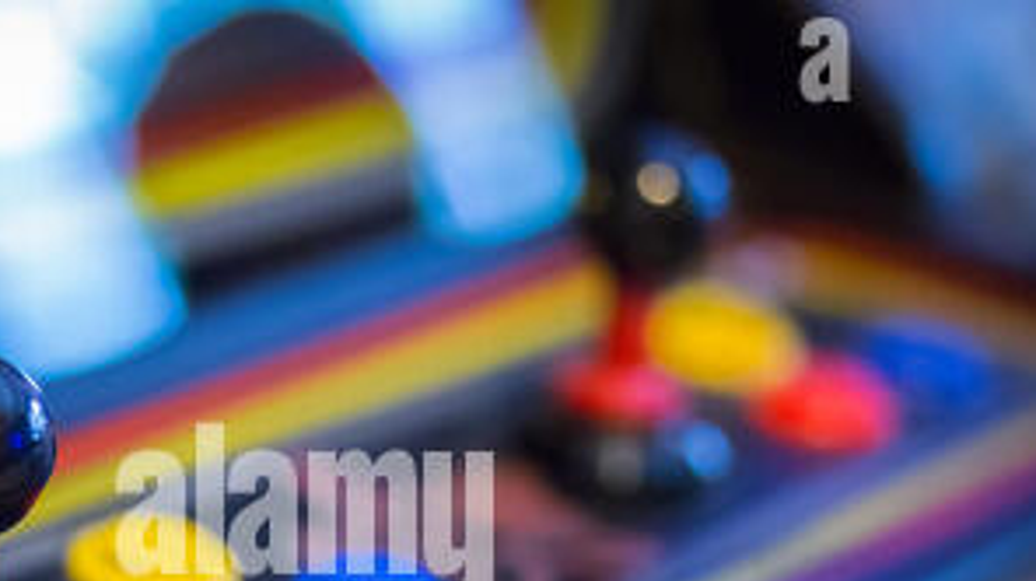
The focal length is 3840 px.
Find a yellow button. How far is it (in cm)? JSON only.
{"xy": [152, 565], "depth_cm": 75.6}
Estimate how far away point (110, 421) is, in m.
0.814
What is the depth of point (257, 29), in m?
0.892
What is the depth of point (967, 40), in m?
1.026
